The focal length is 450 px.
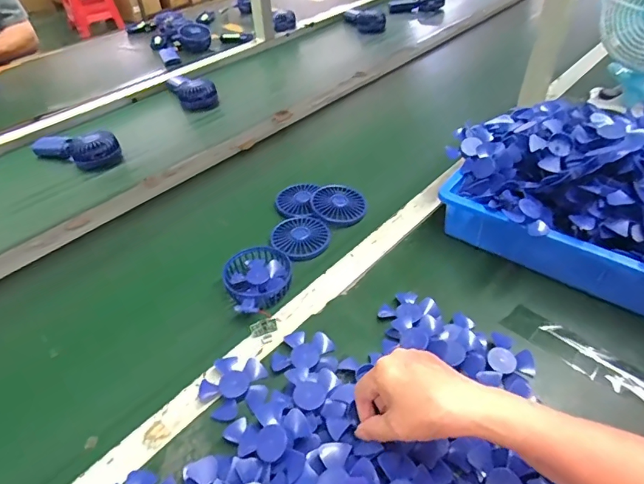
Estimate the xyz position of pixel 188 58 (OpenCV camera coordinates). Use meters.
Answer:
(-0.366, -0.502, 1.229)

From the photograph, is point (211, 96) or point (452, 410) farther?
point (211, 96)

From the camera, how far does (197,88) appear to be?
0.983m

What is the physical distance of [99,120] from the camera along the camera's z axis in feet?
3.398

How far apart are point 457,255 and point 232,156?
48.9 centimetres

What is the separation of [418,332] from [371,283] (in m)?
0.109

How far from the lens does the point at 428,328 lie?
51.5 cm

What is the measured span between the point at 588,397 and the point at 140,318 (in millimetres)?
551

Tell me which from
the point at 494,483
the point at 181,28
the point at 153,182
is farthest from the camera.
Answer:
the point at 181,28

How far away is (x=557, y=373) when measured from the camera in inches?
19.27

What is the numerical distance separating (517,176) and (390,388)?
1.229 feet

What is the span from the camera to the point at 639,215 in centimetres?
50.0

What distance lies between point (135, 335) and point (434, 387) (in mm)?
417

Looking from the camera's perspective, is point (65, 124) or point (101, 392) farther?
point (65, 124)

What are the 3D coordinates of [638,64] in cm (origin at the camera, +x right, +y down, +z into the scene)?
(55.9, -31.4, 79.4)

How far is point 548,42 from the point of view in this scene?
781 mm

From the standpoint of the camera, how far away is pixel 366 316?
56.2 cm

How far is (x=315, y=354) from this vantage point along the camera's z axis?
50.7cm

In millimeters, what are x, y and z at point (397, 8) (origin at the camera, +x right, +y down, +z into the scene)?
(240, -739, 1428)

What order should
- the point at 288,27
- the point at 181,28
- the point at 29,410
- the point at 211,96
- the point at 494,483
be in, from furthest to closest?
the point at 288,27 → the point at 181,28 → the point at 211,96 → the point at 29,410 → the point at 494,483

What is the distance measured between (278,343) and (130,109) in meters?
0.803

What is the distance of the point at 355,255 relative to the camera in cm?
62.2

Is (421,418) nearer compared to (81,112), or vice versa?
(421,418)
